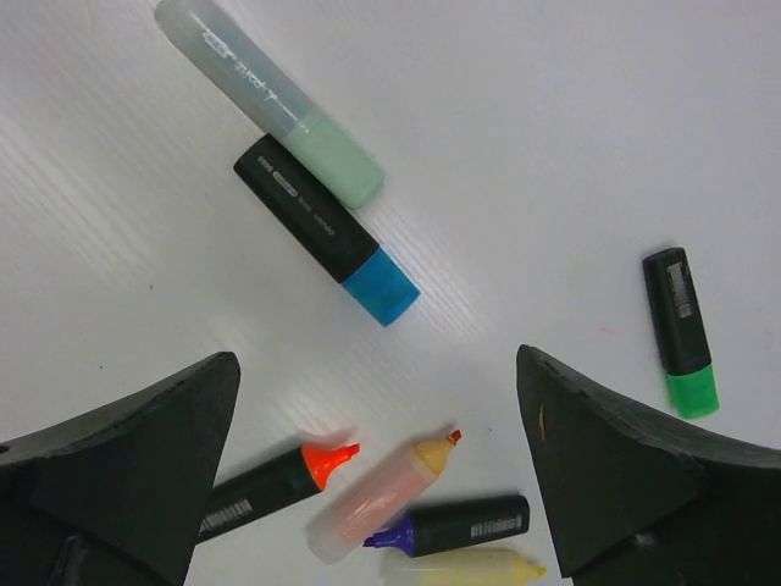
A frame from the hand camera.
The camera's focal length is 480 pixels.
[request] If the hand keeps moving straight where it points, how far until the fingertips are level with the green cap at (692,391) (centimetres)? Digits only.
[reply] 5.7
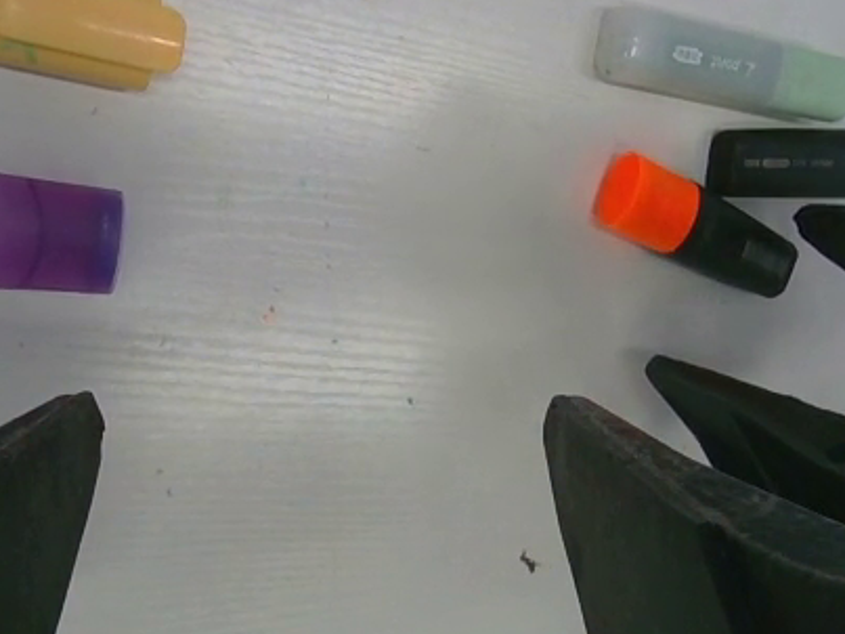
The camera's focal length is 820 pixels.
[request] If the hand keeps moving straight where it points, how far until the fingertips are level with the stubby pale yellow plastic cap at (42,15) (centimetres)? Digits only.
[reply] 7.8
